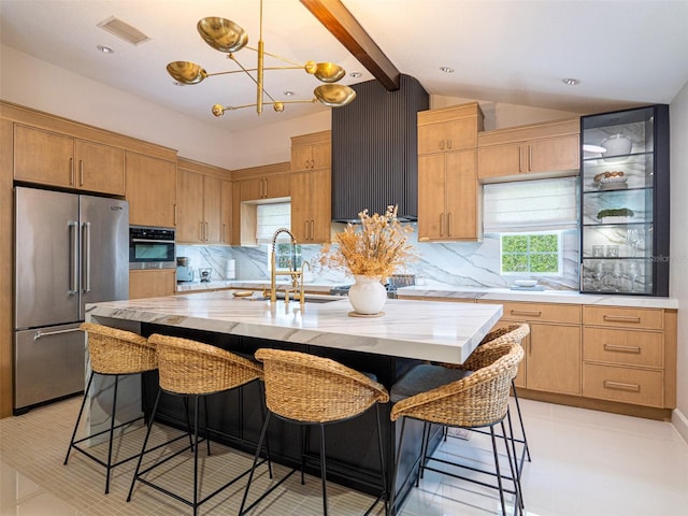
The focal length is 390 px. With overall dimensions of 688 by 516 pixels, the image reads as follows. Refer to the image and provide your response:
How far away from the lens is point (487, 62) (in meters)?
3.12

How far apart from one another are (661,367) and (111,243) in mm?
4735

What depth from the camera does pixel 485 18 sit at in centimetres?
251

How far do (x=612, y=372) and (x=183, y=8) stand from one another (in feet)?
14.1

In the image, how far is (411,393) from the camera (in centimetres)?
176

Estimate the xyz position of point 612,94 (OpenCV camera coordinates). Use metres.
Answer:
(2.09, -1.28, 3.03)

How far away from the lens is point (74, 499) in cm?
201

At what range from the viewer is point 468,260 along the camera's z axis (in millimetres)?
4191

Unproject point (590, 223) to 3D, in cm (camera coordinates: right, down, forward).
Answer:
(215, -30, 339)

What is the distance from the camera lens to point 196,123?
5.34 meters

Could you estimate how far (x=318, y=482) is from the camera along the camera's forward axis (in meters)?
2.11

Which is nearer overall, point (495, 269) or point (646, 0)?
point (646, 0)

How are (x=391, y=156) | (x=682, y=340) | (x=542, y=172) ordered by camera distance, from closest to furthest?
(x=682, y=340) < (x=542, y=172) < (x=391, y=156)

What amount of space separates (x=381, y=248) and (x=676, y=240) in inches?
96.4

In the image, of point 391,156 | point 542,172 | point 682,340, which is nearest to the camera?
point 682,340

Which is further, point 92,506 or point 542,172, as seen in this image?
point 542,172

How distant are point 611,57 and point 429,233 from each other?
6.52 feet

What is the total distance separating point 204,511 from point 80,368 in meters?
2.29

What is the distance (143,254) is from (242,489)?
9.29 feet

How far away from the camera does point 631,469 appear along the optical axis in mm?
2285

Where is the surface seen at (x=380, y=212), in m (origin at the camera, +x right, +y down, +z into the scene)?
(0.39, -0.49, 4.20)

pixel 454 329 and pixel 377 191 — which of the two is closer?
pixel 454 329

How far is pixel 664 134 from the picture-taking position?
3055 millimetres
